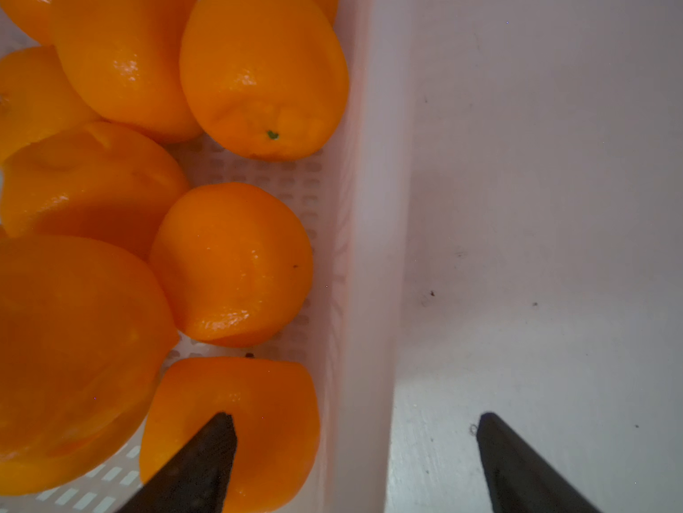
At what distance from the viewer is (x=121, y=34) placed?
129 mm

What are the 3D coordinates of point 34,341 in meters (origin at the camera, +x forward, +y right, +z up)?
(0.093, -0.091, -0.024)

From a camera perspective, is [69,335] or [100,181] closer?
[69,335]

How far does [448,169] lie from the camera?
171mm

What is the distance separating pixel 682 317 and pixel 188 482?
0.225m

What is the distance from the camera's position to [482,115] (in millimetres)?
170

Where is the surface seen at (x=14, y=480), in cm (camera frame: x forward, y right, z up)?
(11.7, -12.2, -7.8)

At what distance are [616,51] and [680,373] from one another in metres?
0.164

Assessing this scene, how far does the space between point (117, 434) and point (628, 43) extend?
308 millimetres

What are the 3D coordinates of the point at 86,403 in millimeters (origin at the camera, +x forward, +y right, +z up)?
(99, -81, -44)

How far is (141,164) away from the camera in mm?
139

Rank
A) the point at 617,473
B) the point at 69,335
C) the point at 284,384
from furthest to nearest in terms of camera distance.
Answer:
the point at 617,473 → the point at 284,384 → the point at 69,335

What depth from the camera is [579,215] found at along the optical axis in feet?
0.517

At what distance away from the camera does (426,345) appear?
0.550ft

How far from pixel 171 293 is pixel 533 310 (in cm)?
17.7

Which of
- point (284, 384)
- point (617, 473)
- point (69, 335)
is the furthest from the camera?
point (617, 473)

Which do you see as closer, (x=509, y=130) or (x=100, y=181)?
(x=100, y=181)

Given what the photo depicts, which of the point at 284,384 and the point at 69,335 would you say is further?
the point at 284,384

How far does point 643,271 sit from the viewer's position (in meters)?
0.151

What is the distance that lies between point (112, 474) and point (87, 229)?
124 mm

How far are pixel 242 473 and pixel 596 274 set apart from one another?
0.623 ft

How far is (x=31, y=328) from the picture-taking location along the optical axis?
0.094 meters

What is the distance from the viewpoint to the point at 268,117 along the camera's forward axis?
0.415 ft
